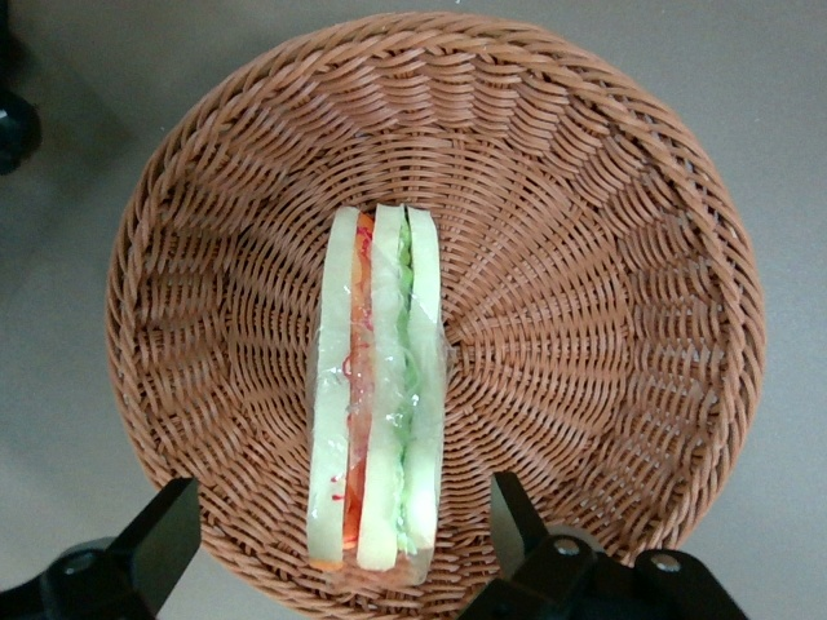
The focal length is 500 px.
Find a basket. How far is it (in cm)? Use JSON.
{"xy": [604, 313], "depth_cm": 25.1}
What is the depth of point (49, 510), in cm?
32.5
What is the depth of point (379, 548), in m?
0.163
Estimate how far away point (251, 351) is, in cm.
27.3
